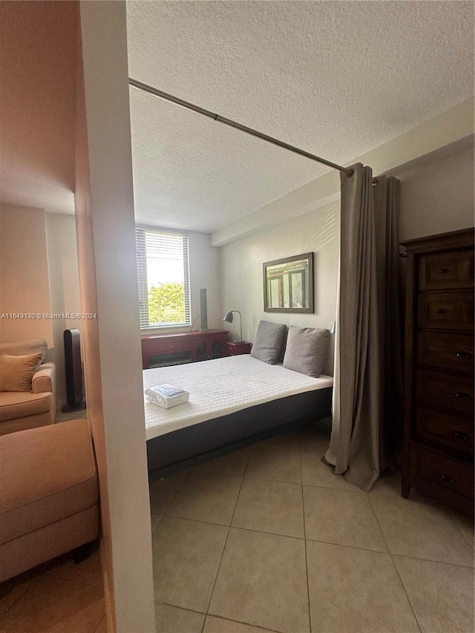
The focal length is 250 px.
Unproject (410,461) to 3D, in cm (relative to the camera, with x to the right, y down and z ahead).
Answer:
(110, 93, 158)

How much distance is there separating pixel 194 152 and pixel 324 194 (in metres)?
1.23

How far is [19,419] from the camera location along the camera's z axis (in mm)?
2146

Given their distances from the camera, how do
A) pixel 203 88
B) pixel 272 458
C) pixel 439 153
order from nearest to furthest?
1. pixel 203 88
2. pixel 439 153
3. pixel 272 458

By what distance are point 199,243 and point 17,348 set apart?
9.12 ft

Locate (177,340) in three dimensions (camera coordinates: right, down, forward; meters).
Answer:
(-0.88, 0.35, 3.63)

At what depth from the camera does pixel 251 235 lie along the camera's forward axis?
3613 millimetres

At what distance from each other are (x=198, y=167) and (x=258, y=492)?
258 cm

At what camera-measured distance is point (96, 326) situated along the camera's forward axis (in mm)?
810

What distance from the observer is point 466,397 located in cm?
134

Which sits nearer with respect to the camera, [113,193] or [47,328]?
[113,193]

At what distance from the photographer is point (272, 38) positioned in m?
1.10

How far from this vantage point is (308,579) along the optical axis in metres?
1.18

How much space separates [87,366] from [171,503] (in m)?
1.09

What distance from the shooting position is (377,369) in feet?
5.94

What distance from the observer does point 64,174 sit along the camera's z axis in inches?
81.4

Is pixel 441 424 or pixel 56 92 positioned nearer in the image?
pixel 56 92

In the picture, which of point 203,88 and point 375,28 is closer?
point 375,28

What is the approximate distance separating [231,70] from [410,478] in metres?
2.57

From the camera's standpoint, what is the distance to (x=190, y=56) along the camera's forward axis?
3.84ft

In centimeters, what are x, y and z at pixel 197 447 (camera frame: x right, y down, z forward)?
(-26, 86, 163)

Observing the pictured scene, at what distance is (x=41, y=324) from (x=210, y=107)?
2.93 m

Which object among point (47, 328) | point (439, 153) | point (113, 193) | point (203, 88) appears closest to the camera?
point (113, 193)
